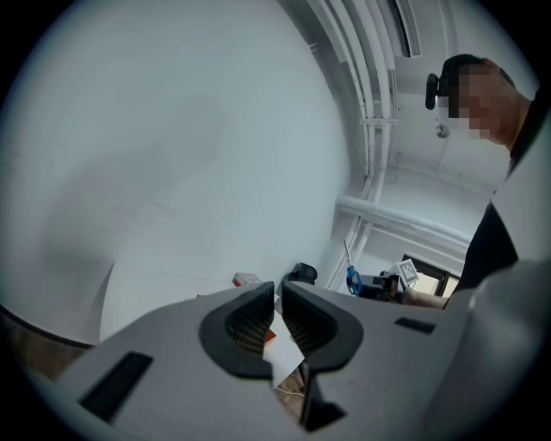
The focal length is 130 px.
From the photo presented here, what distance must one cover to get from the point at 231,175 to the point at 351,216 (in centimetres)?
194.8

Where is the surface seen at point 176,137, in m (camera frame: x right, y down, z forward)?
(-0.364, -0.299, 0.360)

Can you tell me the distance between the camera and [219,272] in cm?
68.3

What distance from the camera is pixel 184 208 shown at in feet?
1.539

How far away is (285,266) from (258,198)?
765mm

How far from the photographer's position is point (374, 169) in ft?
5.534

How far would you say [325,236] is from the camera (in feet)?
5.714

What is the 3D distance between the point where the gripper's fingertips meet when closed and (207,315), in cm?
7.1

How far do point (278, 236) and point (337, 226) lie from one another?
1410mm

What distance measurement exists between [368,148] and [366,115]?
48.0cm

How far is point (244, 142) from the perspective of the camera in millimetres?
564

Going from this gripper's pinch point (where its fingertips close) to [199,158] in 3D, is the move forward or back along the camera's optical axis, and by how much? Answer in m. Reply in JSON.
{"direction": "forward", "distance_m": 0.342}

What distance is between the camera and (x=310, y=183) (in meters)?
1.089

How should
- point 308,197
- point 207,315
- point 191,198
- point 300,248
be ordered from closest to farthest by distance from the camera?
point 207,315 → point 191,198 → point 308,197 → point 300,248

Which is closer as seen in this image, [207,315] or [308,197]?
[207,315]

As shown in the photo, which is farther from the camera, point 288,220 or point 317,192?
point 317,192

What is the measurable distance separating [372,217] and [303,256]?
1.063 meters

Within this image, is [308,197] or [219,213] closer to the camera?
[219,213]

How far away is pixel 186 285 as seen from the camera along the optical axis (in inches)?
21.60

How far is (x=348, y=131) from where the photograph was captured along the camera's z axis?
4.687ft

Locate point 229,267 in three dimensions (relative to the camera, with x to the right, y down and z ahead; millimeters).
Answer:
(-276, 290, 725)

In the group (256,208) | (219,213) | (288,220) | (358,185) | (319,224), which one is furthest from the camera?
(358,185)

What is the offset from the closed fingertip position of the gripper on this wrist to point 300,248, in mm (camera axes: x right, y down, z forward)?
(242, 250, 1195)

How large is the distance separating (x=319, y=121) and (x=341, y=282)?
6.081 ft

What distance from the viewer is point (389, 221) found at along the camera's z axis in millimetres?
1333

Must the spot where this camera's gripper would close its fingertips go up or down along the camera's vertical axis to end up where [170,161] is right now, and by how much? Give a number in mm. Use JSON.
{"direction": "up", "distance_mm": 264}

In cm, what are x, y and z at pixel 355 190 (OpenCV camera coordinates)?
(130.4, -45.9, 189.5)
